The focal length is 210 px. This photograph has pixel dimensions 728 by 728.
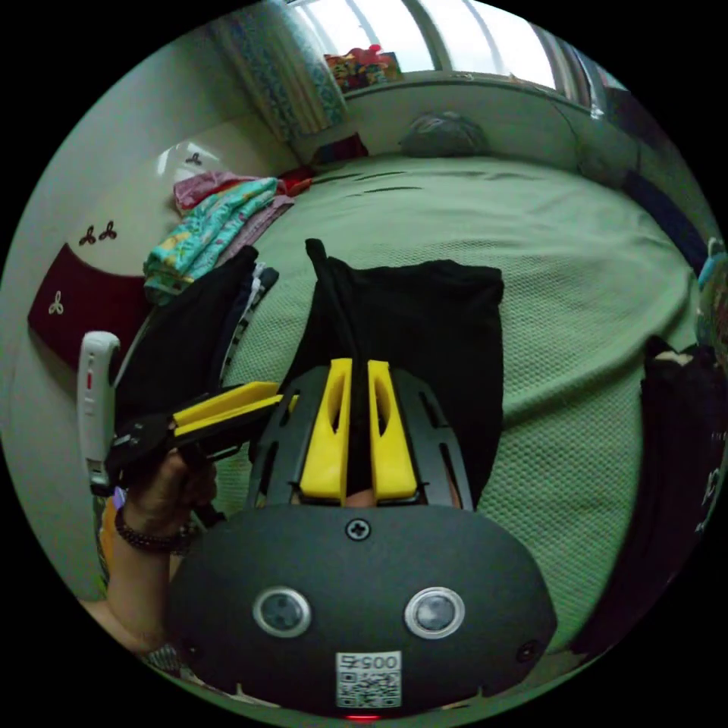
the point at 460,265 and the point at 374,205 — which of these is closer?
the point at 460,265

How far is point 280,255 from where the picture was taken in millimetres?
524

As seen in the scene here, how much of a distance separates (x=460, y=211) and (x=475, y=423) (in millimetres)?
499

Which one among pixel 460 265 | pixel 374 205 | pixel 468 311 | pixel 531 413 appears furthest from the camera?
pixel 374 205

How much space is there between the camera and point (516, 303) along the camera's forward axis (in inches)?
10.13

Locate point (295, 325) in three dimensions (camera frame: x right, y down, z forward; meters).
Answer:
(-0.120, -0.074, 0.344)

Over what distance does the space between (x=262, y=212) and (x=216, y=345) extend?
749 millimetres

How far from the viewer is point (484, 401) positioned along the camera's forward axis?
0.652 ft

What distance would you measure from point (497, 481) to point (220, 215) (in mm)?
1001

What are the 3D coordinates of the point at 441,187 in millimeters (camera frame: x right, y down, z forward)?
(242, -580, 507)

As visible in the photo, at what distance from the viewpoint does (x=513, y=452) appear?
0.185 metres

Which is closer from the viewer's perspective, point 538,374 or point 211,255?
point 538,374

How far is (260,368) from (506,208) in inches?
26.66

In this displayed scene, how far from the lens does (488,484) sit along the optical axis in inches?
7.15

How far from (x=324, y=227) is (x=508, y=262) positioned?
493 millimetres

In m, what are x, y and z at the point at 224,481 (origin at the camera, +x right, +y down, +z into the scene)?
(-0.236, 0.185, 0.276)

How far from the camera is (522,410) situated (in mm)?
192

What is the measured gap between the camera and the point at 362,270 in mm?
330

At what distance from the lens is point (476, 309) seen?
0.242 meters

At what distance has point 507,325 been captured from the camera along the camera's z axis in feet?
0.816

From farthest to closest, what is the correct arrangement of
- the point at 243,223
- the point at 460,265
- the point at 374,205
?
the point at 243,223 → the point at 374,205 → the point at 460,265
